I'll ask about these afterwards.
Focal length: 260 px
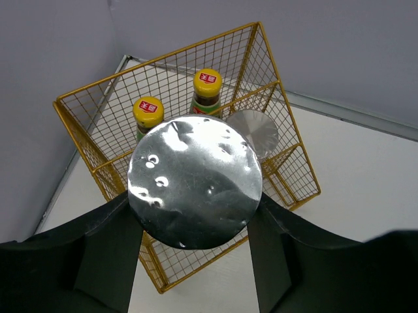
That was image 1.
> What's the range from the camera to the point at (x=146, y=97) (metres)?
The distance between the lens and the point at (x=146, y=97) is 0.274 m.
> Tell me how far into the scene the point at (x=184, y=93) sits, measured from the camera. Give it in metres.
Along the camera's viewing axis, the point at (x=184, y=93) is 0.549 m out.
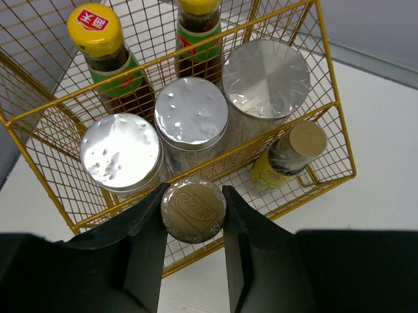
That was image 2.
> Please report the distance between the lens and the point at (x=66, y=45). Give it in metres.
The camera sees the point at (x=66, y=45) at a depth of 0.423 m.
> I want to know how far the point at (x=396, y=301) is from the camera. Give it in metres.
The distance from the camera to the point at (x=396, y=301) comes out to 0.029 m.
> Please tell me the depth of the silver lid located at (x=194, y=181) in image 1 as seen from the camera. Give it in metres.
The silver lid located at (x=194, y=181) in image 1 appears at a camera distance of 0.107 m.
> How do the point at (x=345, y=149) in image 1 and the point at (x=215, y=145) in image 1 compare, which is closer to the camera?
In the depth comparison of the point at (x=345, y=149) in image 1 and the point at (x=215, y=145) in image 1, the closer one is the point at (x=215, y=145) in image 1.
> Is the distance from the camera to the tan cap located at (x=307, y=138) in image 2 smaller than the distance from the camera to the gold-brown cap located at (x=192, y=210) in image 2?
Nope.
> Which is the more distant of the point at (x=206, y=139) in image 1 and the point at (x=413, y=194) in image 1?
Between the point at (x=413, y=194) in image 1 and the point at (x=206, y=139) in image 1, the one that lies farther from the camera is the point at (x=413, y=194) in image 1.
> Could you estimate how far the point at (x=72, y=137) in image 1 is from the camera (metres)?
The camera depth at the point at (x=72, y=137) in image 1 is 0.278 m.
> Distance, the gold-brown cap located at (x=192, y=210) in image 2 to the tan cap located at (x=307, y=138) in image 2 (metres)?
The gold-brown cap located at (x=192, y=210) in image 2 and the tan cap located at (x=307, y=138) in image 2 are 0.118 m apart.
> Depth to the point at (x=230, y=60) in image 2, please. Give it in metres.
The depth of the point at (x=230, y=60) in image 2 is 0.199 m.
